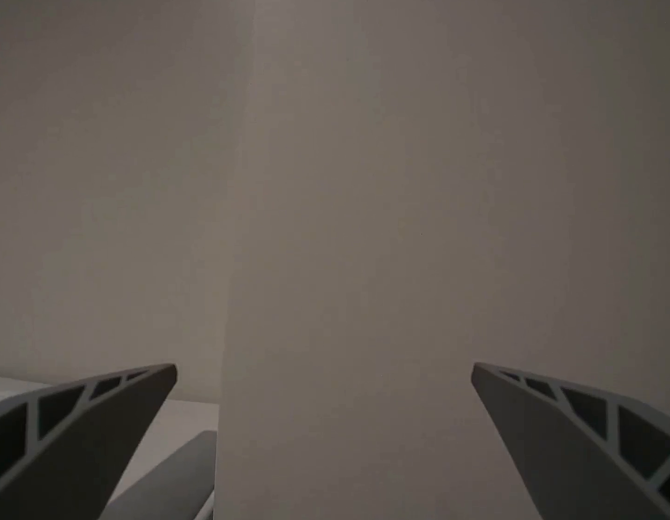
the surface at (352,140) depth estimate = 233 mm.
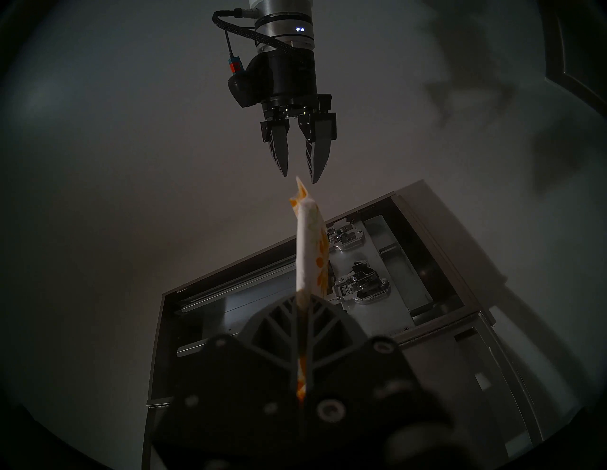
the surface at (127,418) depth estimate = 477 mm.
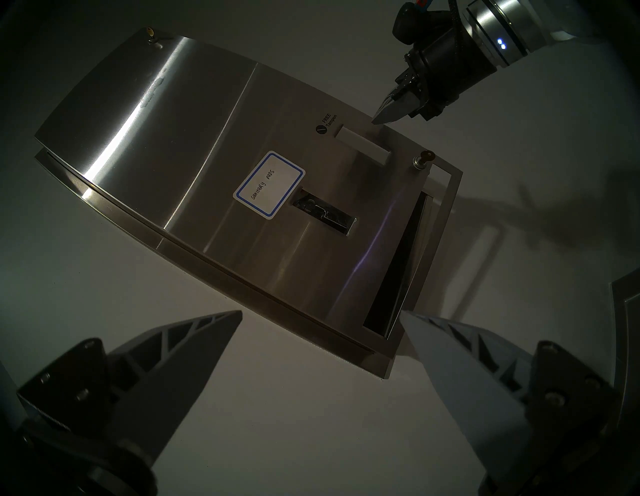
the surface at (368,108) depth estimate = 554 mm.
